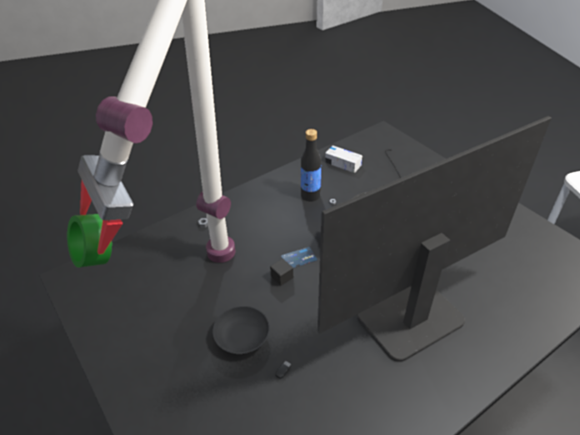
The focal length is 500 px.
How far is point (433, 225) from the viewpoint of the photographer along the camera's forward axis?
3.295ft

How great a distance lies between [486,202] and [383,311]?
1.176ft

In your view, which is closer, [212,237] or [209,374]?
[209,374]

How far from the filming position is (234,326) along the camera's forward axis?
120.5 centimetres

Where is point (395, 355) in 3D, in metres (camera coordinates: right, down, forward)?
(0.238, 0.312, 1.133)

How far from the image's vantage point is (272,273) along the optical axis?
130.3 centimetres

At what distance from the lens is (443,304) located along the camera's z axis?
1.236 metres

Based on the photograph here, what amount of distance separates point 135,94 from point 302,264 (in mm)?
702

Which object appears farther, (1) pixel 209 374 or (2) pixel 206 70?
(1) pixel 209 374

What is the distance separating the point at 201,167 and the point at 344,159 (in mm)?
601

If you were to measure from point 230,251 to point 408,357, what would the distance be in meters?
0.531

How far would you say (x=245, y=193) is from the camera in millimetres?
1577

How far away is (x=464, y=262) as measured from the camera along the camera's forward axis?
1349 mm

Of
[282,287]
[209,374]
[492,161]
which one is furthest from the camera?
[282,287]

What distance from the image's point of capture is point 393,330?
1.183 metres

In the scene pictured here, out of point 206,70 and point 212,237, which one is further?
point 212,237

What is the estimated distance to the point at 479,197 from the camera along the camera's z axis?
103.6cm

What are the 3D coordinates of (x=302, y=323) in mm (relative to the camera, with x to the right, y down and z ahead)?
(31, 257, 1212)

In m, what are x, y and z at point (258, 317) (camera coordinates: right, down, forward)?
(-0.075, 0.240, 1.208)

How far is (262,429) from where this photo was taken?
3.354 feet

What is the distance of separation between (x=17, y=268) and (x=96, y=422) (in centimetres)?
88.7

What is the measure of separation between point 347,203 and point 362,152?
95.0 centimetres

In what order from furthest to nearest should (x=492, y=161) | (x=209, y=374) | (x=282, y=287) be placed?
1. (x=282, y=287)
2. (x=209, y=374)
3. (x=492, y=161)
